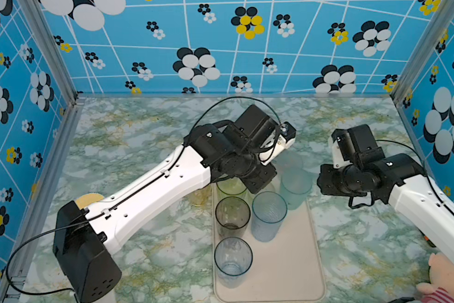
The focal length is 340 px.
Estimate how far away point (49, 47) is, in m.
1.077
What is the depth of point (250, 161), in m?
0.622
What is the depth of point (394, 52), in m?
1.123
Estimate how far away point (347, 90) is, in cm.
124.7
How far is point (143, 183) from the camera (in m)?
0.483
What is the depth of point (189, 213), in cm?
94.7
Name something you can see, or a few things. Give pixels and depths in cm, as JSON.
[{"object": "grey-blue clear cup", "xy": [232, 261], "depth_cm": 84.2}, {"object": "clear colourless cup", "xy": [288, 160], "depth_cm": 97.7}]
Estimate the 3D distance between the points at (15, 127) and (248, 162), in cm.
69.8
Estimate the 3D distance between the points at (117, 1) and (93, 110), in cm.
39.6
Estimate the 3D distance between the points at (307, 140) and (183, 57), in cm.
49.7
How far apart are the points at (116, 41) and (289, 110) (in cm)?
62.3
